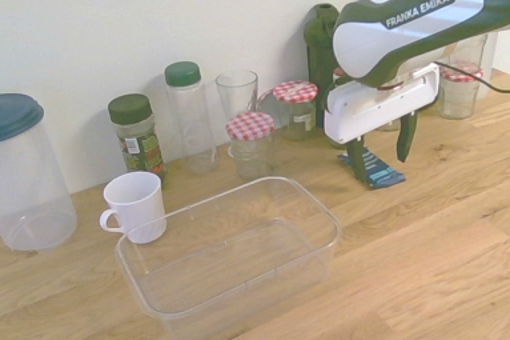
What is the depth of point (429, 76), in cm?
78.8
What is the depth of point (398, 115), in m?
0.795
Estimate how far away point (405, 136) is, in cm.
84.3
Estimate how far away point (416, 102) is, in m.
0.801
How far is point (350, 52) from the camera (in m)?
0.582
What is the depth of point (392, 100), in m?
0.772
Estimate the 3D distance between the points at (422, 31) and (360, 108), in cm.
24.6
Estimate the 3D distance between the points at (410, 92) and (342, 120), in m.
0.127
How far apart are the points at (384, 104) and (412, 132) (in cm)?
10.2
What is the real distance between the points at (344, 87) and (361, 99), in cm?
3.1
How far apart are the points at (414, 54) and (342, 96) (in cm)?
20.3
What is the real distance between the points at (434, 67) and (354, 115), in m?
0.146
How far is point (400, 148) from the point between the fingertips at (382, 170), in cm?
4.6
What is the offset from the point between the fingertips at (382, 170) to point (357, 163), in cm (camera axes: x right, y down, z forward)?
-4.8, -0.8, -4.7
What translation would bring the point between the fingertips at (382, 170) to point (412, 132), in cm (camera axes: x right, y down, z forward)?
4.3, -5.9, -2.4
